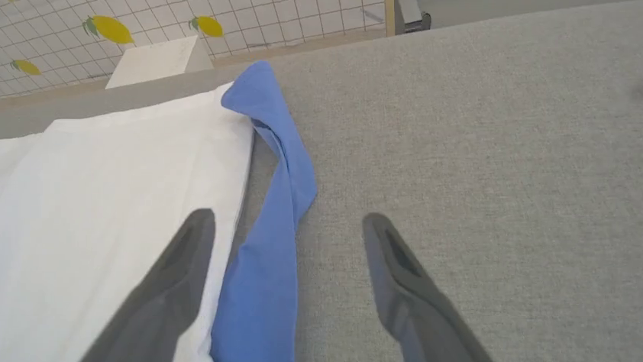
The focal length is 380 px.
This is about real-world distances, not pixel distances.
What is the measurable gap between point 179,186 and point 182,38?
72.6 centimetres

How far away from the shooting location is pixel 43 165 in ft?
1.209

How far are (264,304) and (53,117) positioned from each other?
0.389 meters

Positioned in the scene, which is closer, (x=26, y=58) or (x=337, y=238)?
(x=337, y=238)

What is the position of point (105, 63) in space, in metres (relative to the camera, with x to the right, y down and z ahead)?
(-0.592, -0.324, 0.971)

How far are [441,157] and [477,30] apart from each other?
6.62 inches

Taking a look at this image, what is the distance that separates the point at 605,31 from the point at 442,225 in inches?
9.65

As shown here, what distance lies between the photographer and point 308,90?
36.5 cm

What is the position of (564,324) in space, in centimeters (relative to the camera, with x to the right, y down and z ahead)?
(12.8, 7.7, 21.3)

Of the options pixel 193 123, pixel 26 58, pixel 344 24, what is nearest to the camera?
pixel 193 123

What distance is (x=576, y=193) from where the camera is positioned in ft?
0.838

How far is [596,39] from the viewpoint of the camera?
342 millimetres

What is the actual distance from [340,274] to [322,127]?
5.28 inches

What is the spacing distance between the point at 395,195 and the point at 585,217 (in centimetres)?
11.2

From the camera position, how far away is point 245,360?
0.215 meters

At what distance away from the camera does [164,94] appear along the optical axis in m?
0.412

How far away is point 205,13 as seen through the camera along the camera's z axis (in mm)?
850

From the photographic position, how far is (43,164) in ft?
1.217

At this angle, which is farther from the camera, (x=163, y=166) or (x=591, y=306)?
(x=163, y=166)

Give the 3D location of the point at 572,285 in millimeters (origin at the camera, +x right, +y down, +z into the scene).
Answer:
(138, 58, 223)

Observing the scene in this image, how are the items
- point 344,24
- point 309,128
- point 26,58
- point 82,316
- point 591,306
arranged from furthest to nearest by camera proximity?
point 26,58 → point 344,24 → point 309,128 → point 82,316 → point 591,306

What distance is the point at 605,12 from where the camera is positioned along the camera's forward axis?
0.363 metres

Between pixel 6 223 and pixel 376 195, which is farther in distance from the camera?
pixel 6 223
